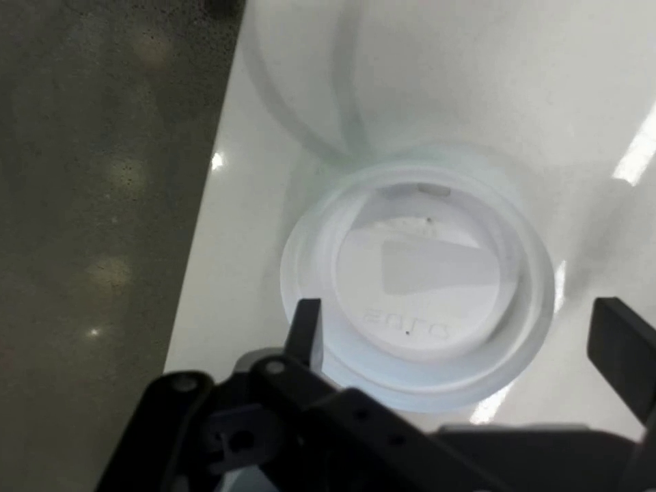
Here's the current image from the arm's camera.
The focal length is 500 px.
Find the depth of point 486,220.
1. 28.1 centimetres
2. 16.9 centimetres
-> 2. 16.9 centimetres
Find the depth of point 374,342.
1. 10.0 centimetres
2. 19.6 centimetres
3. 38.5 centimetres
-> 2. 19.6 centimetres
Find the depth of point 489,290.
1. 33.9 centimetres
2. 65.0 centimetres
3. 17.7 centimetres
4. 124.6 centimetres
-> 3. 17.7 centimetres
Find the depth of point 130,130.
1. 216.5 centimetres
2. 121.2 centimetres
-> 2. 121.2 centimetres
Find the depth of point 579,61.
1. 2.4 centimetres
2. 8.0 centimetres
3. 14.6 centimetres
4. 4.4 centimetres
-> 3. 14.6 centimetres
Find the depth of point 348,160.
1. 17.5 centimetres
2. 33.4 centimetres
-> 1. 17.5 centimetres
